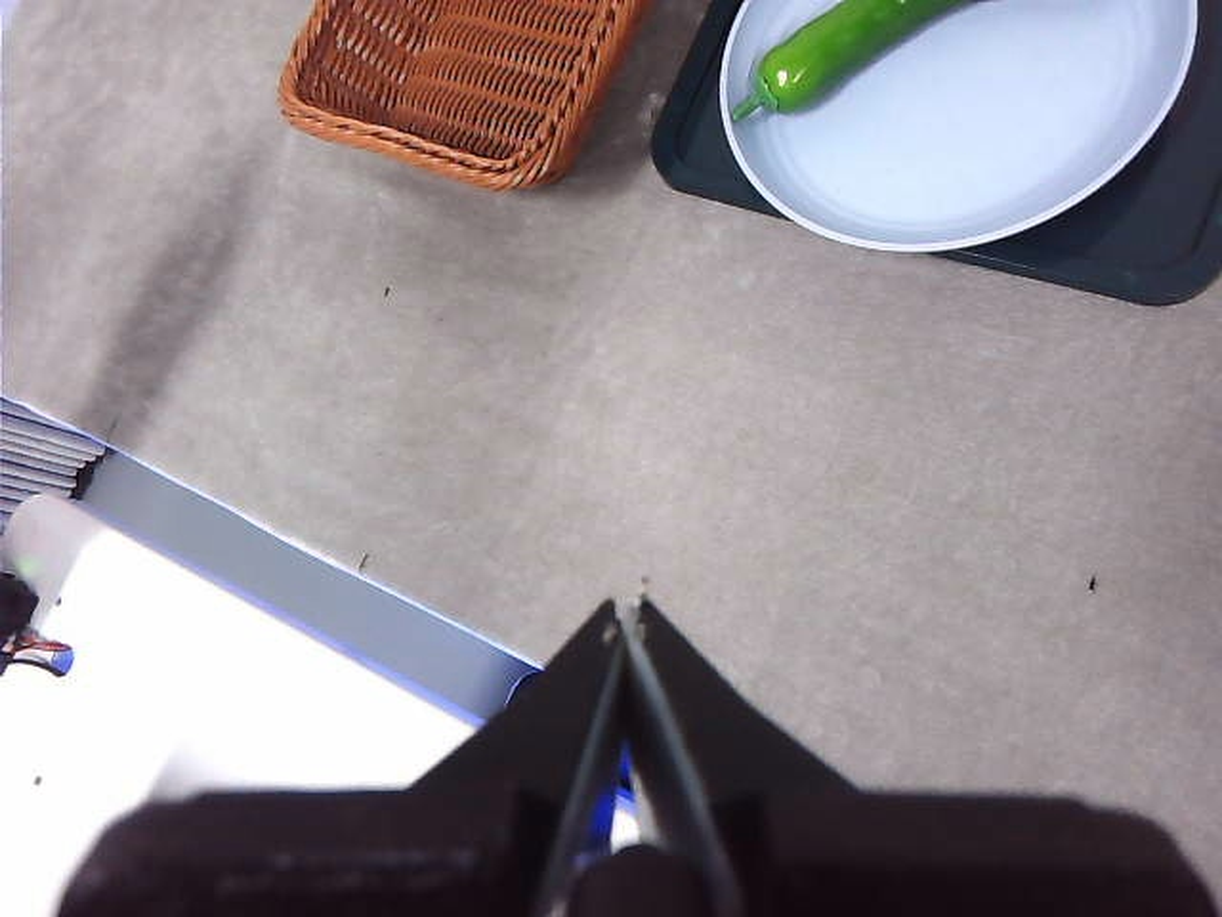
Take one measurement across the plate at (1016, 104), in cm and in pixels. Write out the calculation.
Real span ≈ 18.0 cm
Edge pixels: (726, 126), (1158, 126)
Span in pixels = 1158 − 726 = 432 px
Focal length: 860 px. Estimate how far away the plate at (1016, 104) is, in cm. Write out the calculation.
Depth = focal length × real span ÷ span in pixels = 860 × 18.0 ÷ 432 = 35.8 cm
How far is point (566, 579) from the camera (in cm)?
42.0
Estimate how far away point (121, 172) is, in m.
0.614
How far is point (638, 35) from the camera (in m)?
0.479
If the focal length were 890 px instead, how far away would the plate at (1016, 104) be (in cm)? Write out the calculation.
Depth = focal length × real span ÷ span in pixels = 890 × 18.0 ÷ 432 = 37.1 cm
